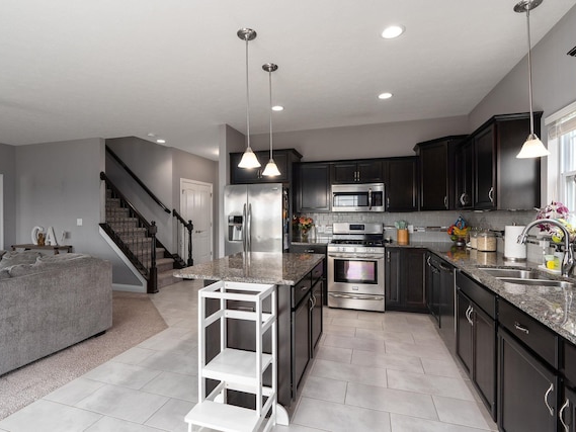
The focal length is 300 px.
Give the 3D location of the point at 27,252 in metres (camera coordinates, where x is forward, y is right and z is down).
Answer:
(3.25, -2.92, 0.41)

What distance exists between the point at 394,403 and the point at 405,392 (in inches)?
7.5

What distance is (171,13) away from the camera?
6.71ft

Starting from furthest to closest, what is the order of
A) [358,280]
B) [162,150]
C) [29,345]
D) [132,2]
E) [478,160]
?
1. [162,150]
2. [358,280]
3. [478,160]
4. [29,345]
5. [132,2]

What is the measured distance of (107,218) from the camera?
5787mm

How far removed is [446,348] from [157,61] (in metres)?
3.93

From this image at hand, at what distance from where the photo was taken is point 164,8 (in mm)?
1989

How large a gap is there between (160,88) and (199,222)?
4385mm

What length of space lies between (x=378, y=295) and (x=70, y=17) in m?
4.26

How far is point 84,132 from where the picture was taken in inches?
194

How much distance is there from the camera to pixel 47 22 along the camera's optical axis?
2098 millimetres

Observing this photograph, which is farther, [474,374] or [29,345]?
[29,345]

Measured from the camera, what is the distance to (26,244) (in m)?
5.56

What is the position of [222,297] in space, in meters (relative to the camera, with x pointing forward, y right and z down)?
(1.75, -0.39, 0.48)

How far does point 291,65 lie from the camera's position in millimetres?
2806

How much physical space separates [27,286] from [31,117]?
9.53 ft

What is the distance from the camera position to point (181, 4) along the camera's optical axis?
1959mm

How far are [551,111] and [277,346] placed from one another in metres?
2.76

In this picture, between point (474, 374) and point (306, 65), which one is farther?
point (306, 65)

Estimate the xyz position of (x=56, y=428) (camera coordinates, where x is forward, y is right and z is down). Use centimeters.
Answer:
(185, -147, 135)

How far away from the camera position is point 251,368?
1.79m

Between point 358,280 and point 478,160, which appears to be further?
point 358,280

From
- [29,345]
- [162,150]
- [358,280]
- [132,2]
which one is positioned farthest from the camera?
[162,150]
